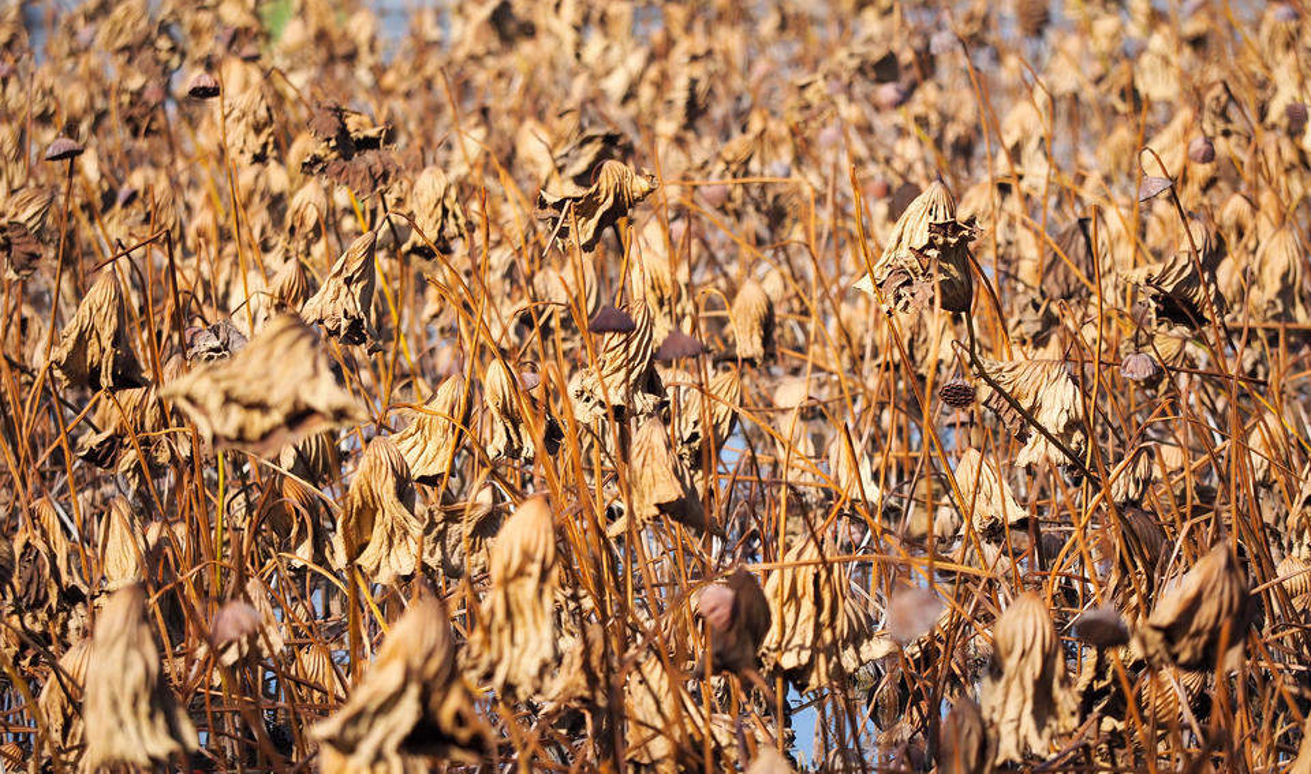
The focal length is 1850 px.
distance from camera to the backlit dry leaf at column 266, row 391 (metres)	2.472
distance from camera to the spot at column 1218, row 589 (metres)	2.669
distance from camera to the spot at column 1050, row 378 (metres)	3.398
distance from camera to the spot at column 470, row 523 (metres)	3.325
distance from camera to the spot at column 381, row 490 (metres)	3.231
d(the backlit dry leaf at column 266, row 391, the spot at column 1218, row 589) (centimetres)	137.9
